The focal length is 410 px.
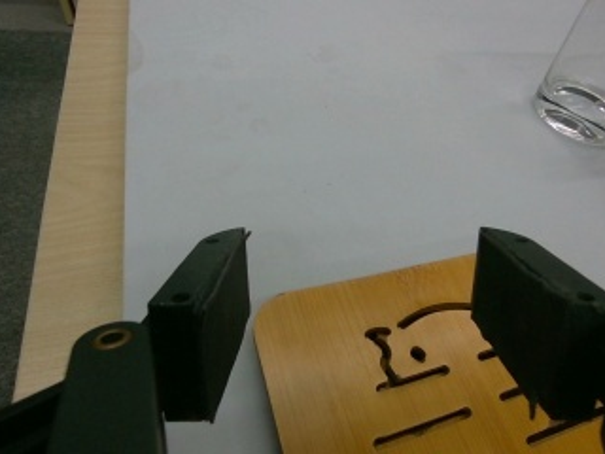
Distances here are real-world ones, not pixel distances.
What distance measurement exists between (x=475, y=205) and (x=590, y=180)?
0.09 m

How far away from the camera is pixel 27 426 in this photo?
0.07 meters

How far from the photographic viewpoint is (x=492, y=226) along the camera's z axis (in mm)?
207

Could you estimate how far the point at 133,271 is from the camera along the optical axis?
0.17m

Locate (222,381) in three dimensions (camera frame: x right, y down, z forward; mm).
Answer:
(-16, 30, 81)

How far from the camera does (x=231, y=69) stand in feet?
0.88

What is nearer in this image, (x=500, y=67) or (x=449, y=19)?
(x=500, y=67)

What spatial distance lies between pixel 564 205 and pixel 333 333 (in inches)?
6.49

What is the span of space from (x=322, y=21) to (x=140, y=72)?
15.3 centimetres

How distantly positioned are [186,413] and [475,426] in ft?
0.34

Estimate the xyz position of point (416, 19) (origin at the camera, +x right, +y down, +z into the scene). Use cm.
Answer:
(10.1, -18.3, 35.6)

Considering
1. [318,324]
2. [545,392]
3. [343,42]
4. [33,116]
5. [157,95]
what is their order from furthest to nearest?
[33,116] → [343,42] → [157,95] → [318,324] → [545,392]

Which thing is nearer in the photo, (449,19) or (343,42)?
(343,42)

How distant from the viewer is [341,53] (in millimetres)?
301

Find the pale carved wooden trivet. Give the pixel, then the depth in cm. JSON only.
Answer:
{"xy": [401, 379], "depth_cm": 14.0}

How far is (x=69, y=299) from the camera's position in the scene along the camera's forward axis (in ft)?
0.59

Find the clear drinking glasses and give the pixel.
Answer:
(600, 78)

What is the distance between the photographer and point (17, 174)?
104.9 centimetres

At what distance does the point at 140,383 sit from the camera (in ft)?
0.19
